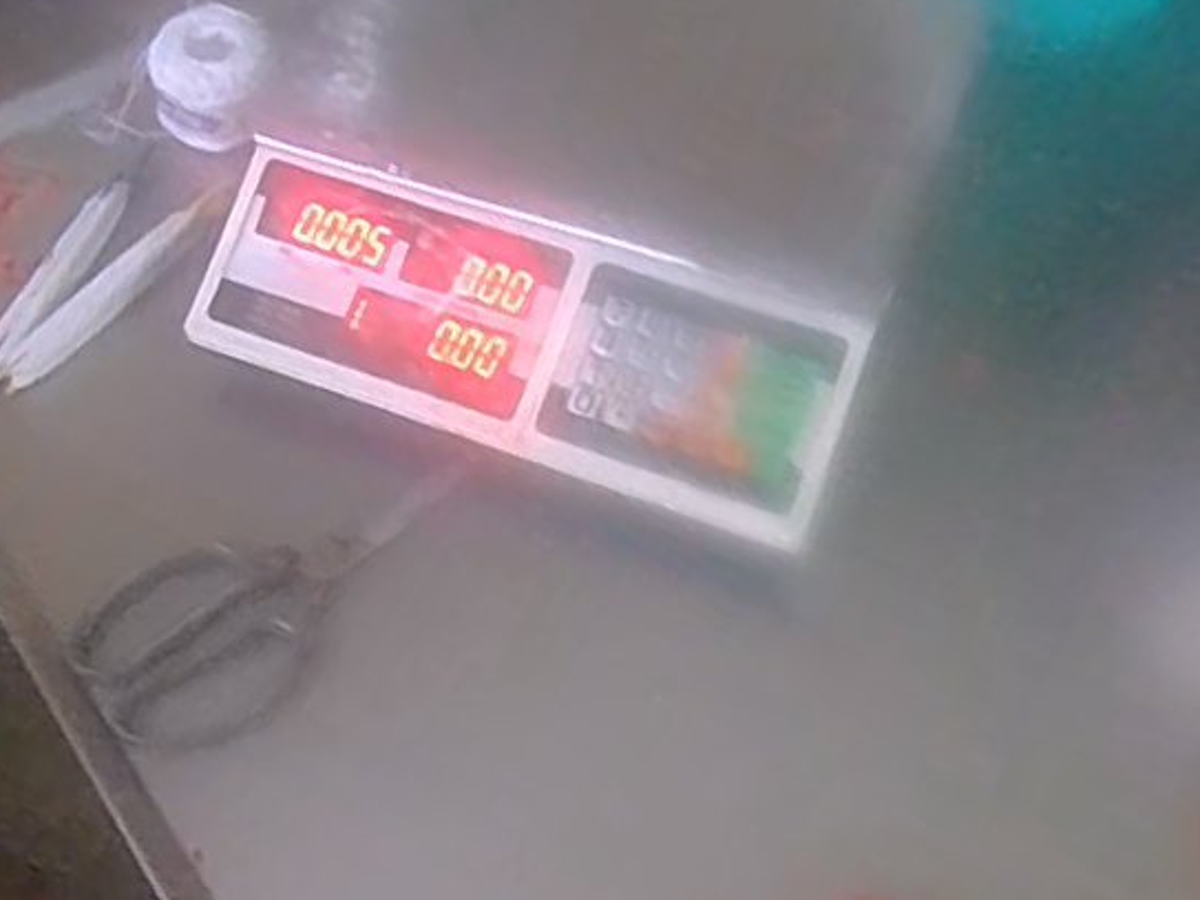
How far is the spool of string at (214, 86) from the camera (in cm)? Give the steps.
Opposite edges: (210, 1), (210, 153)
Physical size ≈ 8.7 cm
Size in pixels = 153 - 1 = 152 px
Focal length ≈ 1270 px
Distance from the camera = focal length · physical size / size in pixels = 1270 · 8.7 / 152 = 72.7 cm
